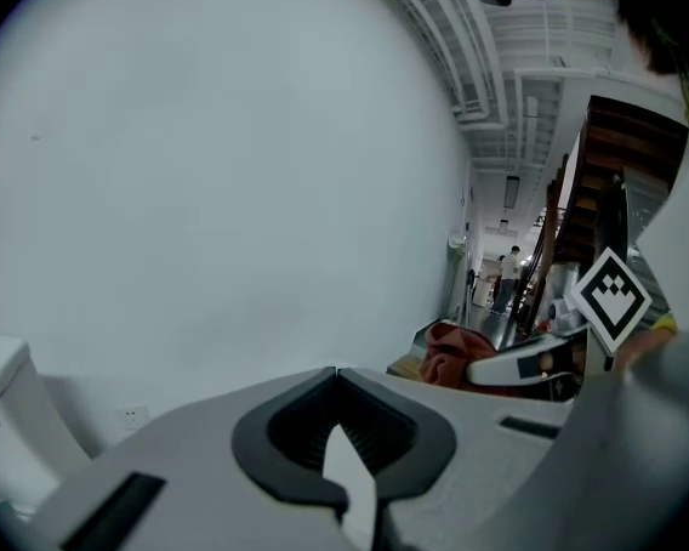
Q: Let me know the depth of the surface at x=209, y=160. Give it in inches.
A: About 10.9 in.
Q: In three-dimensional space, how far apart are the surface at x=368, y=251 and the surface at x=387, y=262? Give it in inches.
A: About 6.7 in.
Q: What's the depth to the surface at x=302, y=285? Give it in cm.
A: About 51.6 cm.
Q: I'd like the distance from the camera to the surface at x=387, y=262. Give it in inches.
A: About 33.1 in.
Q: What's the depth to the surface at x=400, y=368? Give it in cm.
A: About 117.7 cm.
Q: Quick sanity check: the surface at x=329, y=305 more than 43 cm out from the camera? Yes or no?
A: Yes.
